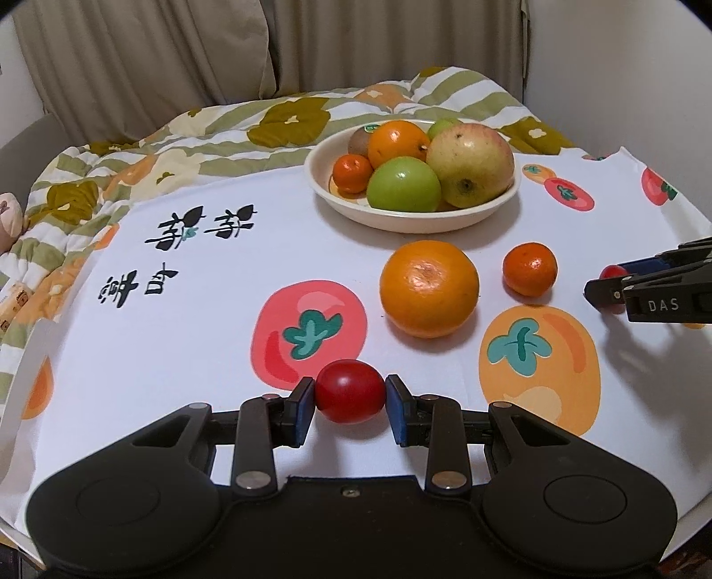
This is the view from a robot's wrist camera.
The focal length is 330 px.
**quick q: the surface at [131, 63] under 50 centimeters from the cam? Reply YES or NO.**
NO.

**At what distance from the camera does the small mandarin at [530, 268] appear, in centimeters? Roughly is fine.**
Approx. 19 centimeters.

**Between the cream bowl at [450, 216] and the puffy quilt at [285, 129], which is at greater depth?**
The puffy quilt.

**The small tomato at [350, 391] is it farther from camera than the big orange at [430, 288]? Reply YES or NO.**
NO.

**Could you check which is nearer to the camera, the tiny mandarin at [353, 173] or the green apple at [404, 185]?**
The green apple.

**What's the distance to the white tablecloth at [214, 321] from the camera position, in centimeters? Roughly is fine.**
Approx. 22 centimeters.

